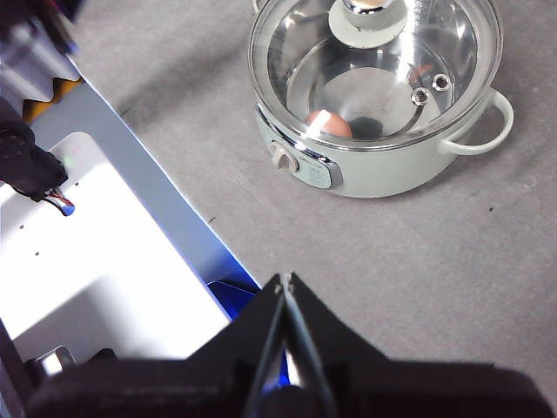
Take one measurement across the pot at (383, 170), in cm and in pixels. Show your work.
Physical size ≈ 23.0 cm
Edges: (257, 99), (507, 99)
Apparent size = 507 - 257 = 250 px
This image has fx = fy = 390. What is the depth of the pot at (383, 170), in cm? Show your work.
Distance = focal length × physical size / apparent size = 390 × 23.0 / 250 = 35.9 cm
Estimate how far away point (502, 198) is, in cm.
44.5
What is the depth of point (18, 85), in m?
1.459
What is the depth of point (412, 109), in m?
0.457
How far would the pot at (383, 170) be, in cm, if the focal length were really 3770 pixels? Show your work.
Distance = focal length × physical size / apparent size = 3770 × 23.0 / 250 = 346.8 cm
